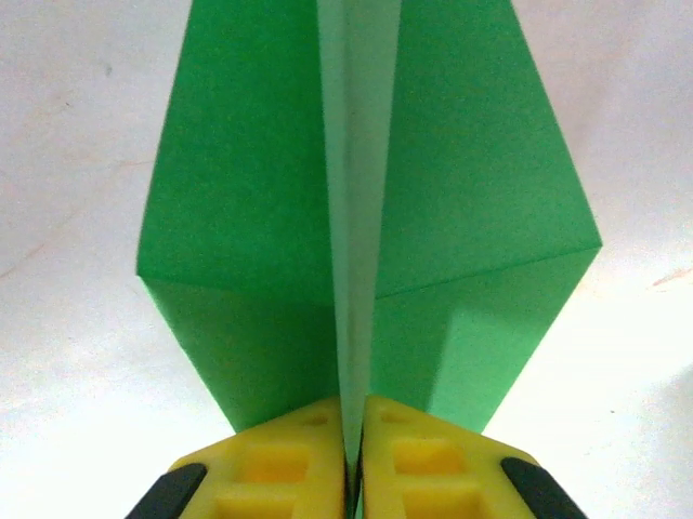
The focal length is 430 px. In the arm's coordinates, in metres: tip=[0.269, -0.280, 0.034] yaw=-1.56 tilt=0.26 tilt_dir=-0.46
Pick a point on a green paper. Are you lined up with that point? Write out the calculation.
Green paper: at (249, 216)
Going straight down, the gripper lands at: (346, 382)
Offset right in the picture ≈ -0.020 m
Offset up in the picture ≈ 0.045 m
Picture right, in the arm's axes = (cos(yaw), sin(yaw)) = (cos(-1.56), sin(-1.56)) = (0.011, -1.000)
Picture up, in the arm's axes = (-sin(yaw), cos(yaw)) = (1.000, 0.011)
Move = offset right × picture right + offset up × picture up = -0.020 × (0.011, -1.000) + 0.045 × (1.000, 0.011) = (0.045, 0.020) m
New position = tip + move = (0.269, -0.280) + (0.045, 0.020) = (0.314, -0.260) m
Distance to move = √(0.045² + 0.020²) = 0.049 m
Lined up (within 0.02 m)? 0.049 ≥ 0.02, so no
